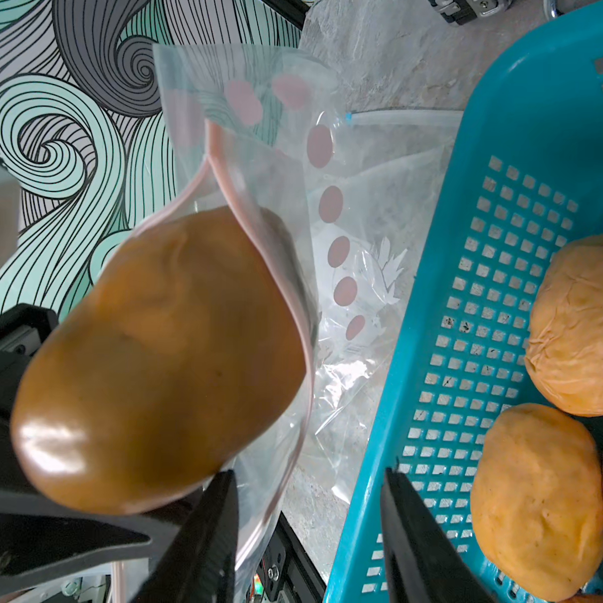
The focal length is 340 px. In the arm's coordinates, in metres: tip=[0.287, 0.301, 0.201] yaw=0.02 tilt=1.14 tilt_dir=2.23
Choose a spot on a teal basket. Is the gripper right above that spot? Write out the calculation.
Teal basket: pixel (515, 129)
Spot straight below the gripper: (528, 468)
Gap right in the picture: about 0.036 m (measured parallel to the ground, though from here the point appears left of the landing spot)
Gap up in the picture: about 0.163 m
Picture right, in the arm's axes = (cos(yaw), sin(yaw)) = (cos(0.02), sin(0.02)) = (1.000, 0.020)
Picture up, in the arm's axes = (-sin(yaw), cos(yaw)) = (-0.020, 1.000)
Move = gap right * picture right + gap up * picture up = 0.036 * (1.000, 0.020) + 0.163 * (-0.020, 1.000) = (0.033, 0.164) m
Target = tip + move = (0.287, 0.301) + (0.033, 0.164) = (0.320, 0.465) m
Length of the move = sqrt(0.033^2 + 0.164^2) = 0.167 m
Lined up (within 0.02 m)? 0.167 >= 0.02, so no
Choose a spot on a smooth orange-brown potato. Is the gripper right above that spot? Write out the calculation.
Smooth orange-brown potato: pixel (158, 360)
Spot straight below the gripper: (528, 468)
Gap right in the picture: about -0.003 m
Gap up in the picture: about 0.030 m
Picture right, in the arm's axes = (cos(yaw), sin(yaw)) = (cos(0.02), sin(0.02)) = (1.000, 0.020)
Picture up, in the arm's axes = (-sin(yaw), cos(yaw)) = (-0.020, 1.000)
Move = gap right * picture right + gap up * picture up = -0.003 * (1.000, 0.020) + 0.030 * (-0.020, 1.000) = (-0.004, 0.030) m
Target = tip + move = (0.287, 0.301) + (-0.004, 0.030) = (0.283, 0.331) m
Length of the move = sqrt((-0.004)^2 + 0.030^2) = 0.030 m
Lined up (within 0.02 m)? 0.030 >= 0.02, so no
